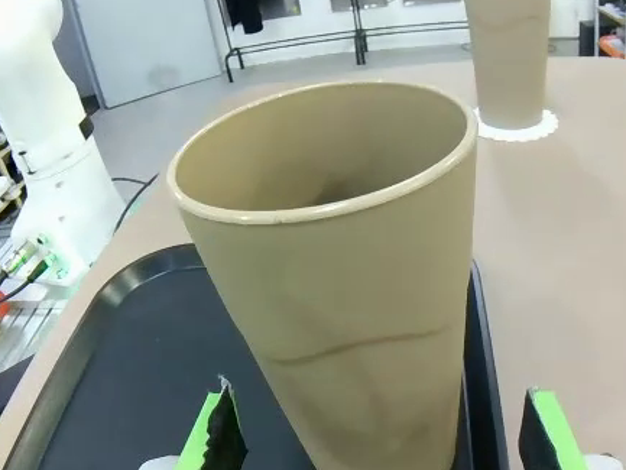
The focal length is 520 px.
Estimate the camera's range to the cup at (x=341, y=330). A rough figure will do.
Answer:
13 centimetres, roughly.
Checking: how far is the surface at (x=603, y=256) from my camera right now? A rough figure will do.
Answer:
31 centimetres.
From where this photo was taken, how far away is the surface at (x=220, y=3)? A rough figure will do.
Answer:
Its depth is about 364 centimetres.
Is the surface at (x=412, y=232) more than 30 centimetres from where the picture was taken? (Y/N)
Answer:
N
